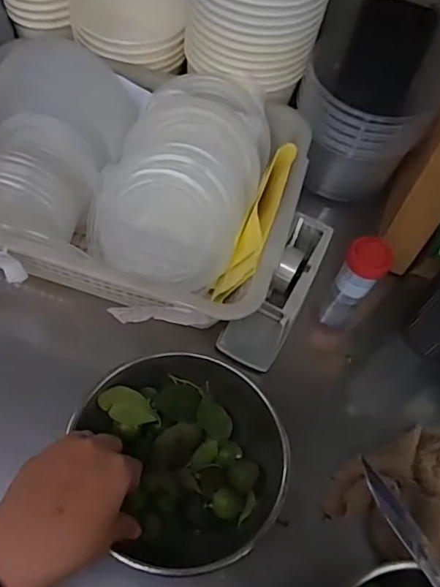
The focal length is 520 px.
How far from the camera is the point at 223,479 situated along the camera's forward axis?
42.4 cm

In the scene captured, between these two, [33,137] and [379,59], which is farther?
[379,59]

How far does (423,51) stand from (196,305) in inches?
15.68

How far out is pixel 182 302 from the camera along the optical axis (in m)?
0.437

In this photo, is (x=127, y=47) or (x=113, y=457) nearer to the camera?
(x=113, y=457)

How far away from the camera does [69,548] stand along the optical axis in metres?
0.282

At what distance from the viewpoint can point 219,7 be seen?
53.1cm

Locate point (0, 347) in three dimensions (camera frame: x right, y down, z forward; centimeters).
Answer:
(-22.7, 5.6, 51.2)

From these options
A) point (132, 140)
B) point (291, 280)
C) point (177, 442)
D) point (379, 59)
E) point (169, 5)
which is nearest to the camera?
point (177, 442)

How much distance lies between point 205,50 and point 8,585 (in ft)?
1.691

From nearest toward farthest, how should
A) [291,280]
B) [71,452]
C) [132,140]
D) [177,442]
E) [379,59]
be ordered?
[71,452] < [177,442] < [291,280] < [132,140] < [379,59]

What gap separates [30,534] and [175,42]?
20.56 inches

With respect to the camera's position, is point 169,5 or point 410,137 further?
point 169,5

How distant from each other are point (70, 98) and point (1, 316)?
22.5 centimetres

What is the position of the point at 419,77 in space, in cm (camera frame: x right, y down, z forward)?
(21.1, -23.1, 61.3)

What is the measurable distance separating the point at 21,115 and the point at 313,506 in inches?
18.03

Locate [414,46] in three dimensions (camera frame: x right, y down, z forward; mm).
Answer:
(204, -262, 611)

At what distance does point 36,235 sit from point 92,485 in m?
0.242

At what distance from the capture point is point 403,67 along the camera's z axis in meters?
0.613

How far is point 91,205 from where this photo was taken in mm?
517

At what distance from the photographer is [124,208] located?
1.695 feet

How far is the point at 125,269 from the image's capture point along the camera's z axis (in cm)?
52.7

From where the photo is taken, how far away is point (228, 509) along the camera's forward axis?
0.410 meters
